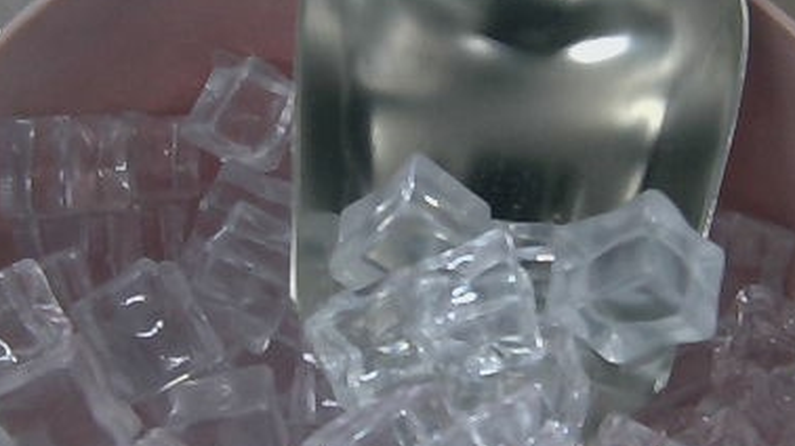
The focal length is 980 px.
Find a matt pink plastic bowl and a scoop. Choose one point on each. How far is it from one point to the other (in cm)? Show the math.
Matt pink plastic bowl: at (125, 36), depth ≈ 24.5 cm
Scoop: at (526, 9), depth ≈ 22.5 cm
Difference in the image plane ≈ 9.8 cm
Depth difference = 24.5 - 22.5 = 2.0 cm
Total distance = √(difference in the image plane² + depth difference²) = √(9.8² + 2.0²) = 10.0 cm
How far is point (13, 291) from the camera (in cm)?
19.5
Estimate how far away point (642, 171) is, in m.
0.228
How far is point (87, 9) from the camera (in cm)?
23.6
